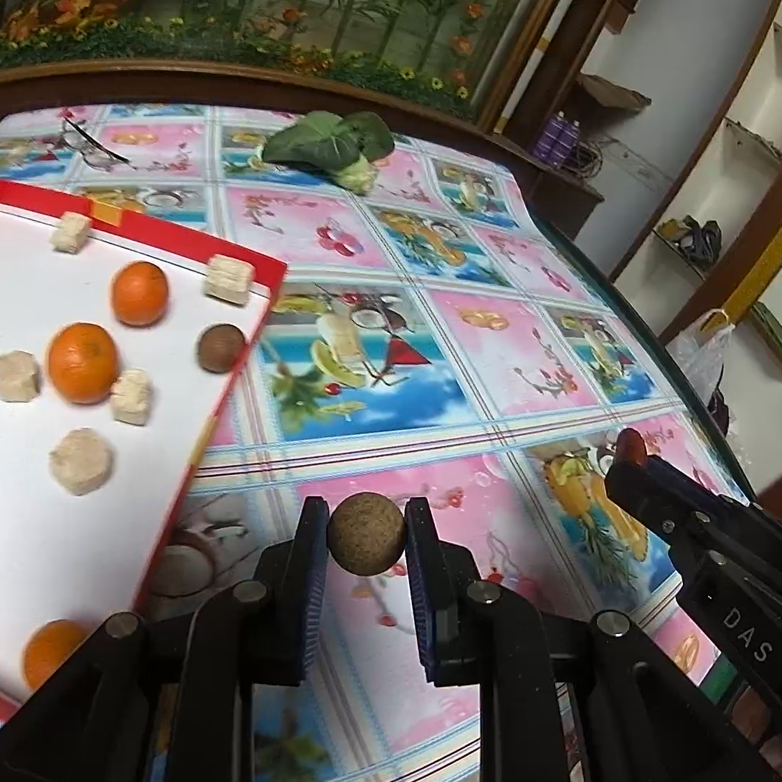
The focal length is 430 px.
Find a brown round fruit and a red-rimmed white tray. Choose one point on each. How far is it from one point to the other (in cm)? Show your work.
Brown round fruit: pixel (220, 348), depth: about 18.8 cm
Red-rimmed white tray: pixel (231, 387), depth: about 19.4 cm
Difference across the image: about 1.8 cm
Depth difference = 19.4 - 18.8 = 0.6 cm
Distance = sqrt(difference across the image^2 + depth difference^2) = sqrt(1.8^2 + 0.6^2) = 1.9 cm
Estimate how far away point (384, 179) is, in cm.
46.0
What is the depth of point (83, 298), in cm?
19.2
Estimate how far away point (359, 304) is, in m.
0.278
